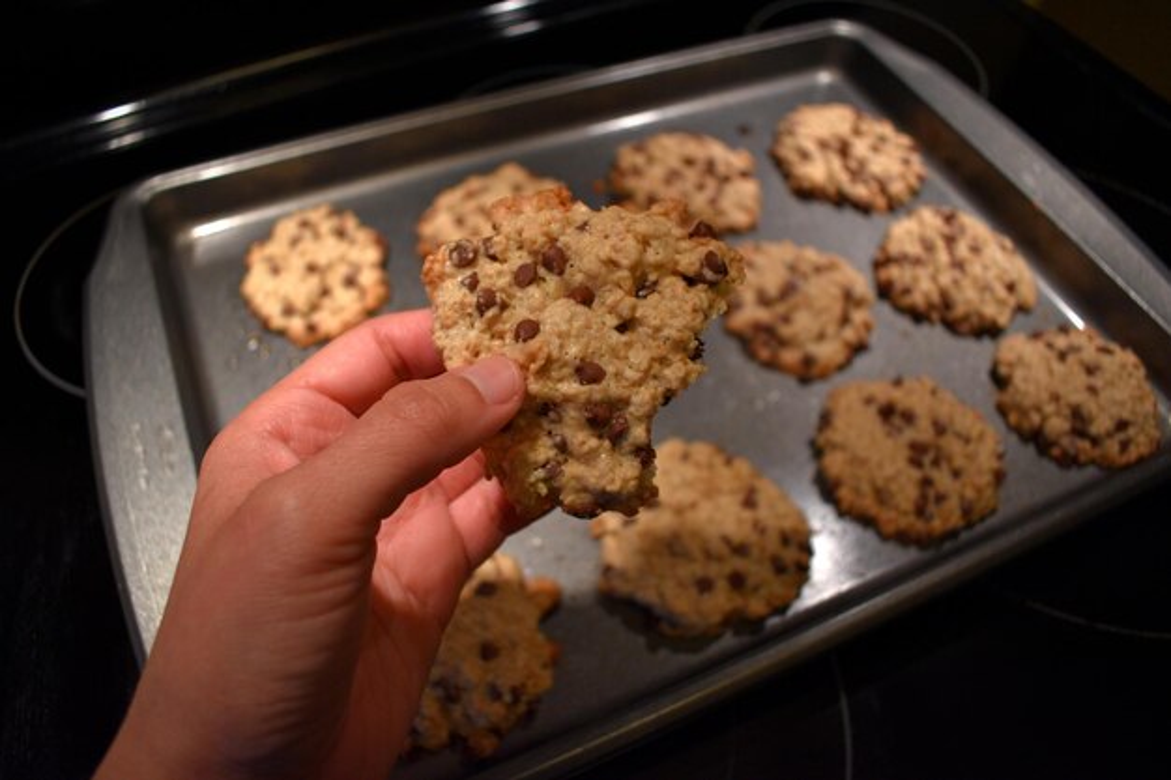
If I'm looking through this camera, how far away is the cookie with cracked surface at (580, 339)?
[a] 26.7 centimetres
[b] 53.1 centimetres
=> a
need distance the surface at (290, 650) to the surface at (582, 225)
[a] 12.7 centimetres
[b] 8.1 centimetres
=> a
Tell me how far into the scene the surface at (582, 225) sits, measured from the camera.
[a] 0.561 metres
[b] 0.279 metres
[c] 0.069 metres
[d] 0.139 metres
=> b
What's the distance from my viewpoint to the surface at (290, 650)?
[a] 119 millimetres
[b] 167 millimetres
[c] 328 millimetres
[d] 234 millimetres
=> d
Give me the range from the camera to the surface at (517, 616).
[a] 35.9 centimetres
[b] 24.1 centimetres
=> a
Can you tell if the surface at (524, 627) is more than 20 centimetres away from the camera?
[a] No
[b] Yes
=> b
